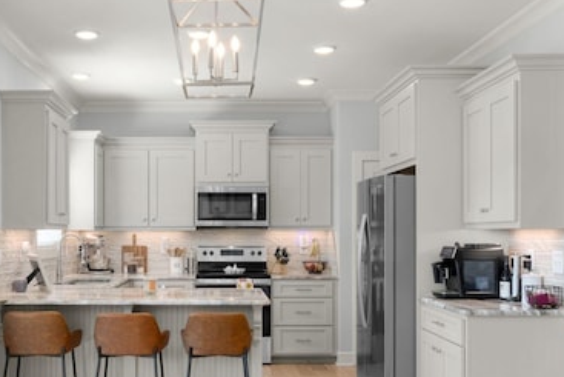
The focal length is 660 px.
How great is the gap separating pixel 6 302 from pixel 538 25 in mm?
4012

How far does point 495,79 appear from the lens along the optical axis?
14.6ft

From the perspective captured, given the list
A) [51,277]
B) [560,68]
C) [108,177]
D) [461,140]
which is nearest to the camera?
[560,68]

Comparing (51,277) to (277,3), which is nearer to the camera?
(277,3)

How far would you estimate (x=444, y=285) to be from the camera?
16.1ft

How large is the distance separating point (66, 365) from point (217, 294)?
1207mm

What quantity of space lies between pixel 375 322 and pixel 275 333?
2051 millimetres

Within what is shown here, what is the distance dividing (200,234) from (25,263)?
8.50 ft

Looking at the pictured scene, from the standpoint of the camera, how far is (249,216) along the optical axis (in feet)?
23.5

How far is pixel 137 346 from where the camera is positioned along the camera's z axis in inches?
164

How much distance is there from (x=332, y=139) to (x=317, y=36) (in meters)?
2.30

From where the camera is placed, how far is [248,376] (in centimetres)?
456

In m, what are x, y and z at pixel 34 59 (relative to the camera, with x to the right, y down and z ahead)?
(-2.07, -1.08, 5.44)

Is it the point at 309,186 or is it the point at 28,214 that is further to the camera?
the point at 309,186

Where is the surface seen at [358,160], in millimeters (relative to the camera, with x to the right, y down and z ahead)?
(799, -285, 7145)

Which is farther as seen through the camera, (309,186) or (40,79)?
(309,186)

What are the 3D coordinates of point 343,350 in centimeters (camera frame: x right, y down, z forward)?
(64, 171, 699)

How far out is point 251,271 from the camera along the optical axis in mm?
7302

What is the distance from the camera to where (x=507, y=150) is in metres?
4.28

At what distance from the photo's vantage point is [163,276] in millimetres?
7298

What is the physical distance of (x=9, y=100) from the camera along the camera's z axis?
473 centimetres

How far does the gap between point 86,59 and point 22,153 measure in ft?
4.01

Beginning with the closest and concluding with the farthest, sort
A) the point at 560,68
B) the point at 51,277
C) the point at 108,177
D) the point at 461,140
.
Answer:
the point at 560,68 → the point at 461,140 → the point at 51,277 → the point at 108,177
